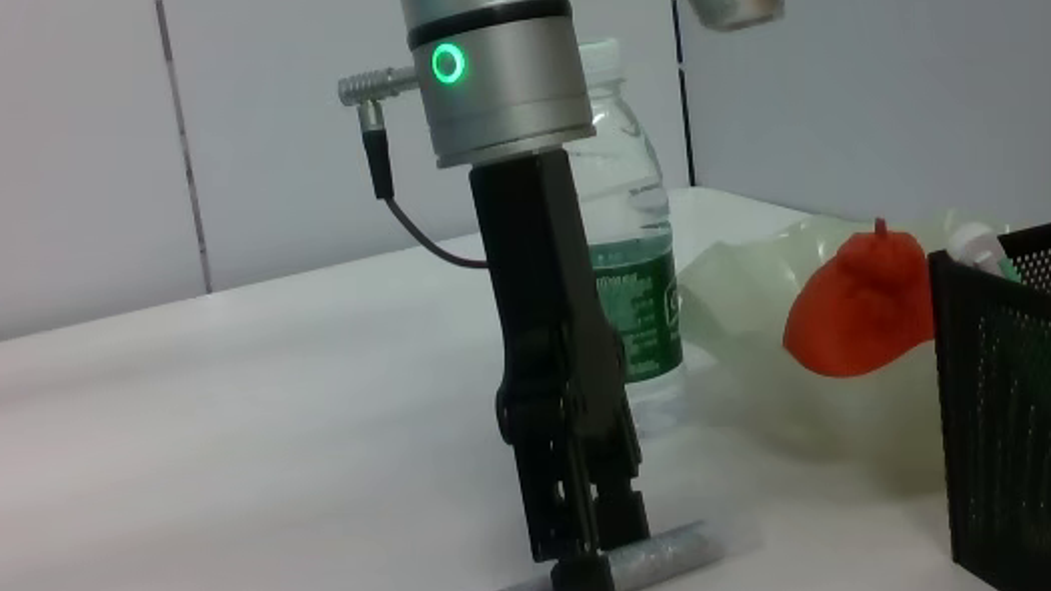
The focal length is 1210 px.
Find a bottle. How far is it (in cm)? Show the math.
Pixel: (623, 197)
Edge pixels: (591, 45), (670, 427)
Span in the image = sqrt((670 - 591)**2 + (427 - 45)**2) = 390 px
Actual span ~ 17.8 cm
Depth = focal length * actual span / span in the image = 1210 * 17.8 / 390 = 55.2 cm
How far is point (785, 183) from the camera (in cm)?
93.9
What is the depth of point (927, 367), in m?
0.457
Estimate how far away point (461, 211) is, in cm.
97.8
